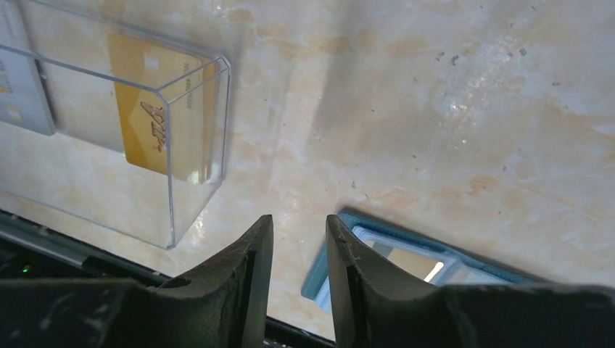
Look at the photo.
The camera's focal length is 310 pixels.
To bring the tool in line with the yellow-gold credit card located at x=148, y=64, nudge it left.
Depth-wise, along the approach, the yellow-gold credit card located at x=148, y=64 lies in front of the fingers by 3.5 in.
